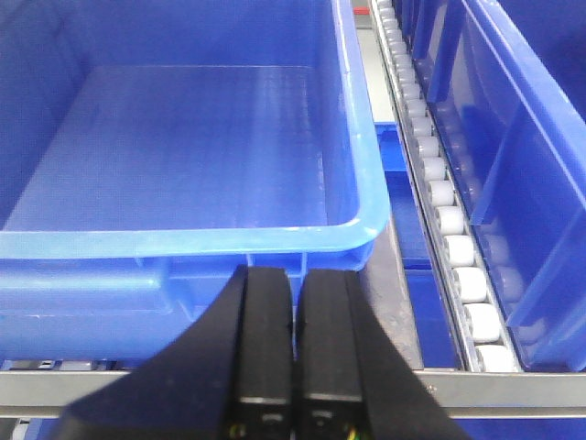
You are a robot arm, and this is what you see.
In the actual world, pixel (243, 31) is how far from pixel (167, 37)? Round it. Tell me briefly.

Looks like 0.10 m.

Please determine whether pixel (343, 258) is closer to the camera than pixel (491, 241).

yes

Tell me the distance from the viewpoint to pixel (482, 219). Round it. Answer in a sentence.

It's 0.40 m away.

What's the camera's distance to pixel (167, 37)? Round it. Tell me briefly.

Depth: 0.57 m.

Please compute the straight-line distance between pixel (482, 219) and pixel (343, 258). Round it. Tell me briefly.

Looks like 0.23 m.

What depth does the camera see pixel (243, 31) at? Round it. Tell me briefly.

0.56 m.

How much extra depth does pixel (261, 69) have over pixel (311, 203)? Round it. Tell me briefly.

Estimated 0.16 m.

